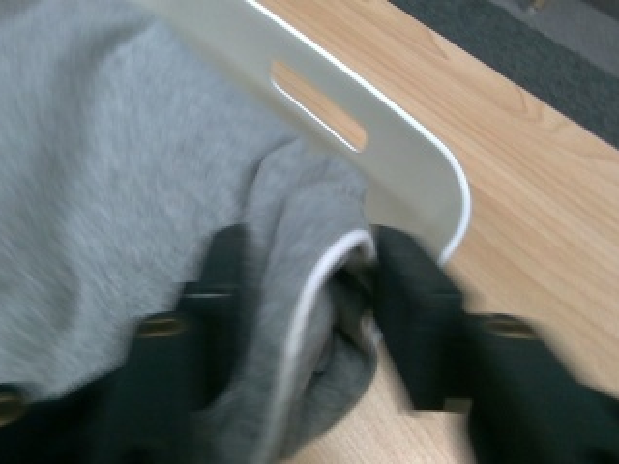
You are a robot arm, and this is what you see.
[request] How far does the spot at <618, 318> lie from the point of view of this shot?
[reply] Approximately 25.6 centimetres.
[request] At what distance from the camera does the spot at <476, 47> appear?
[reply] Approximately 119.9 centimetres.
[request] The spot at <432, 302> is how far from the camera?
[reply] Approximately 7.3 centimetres.
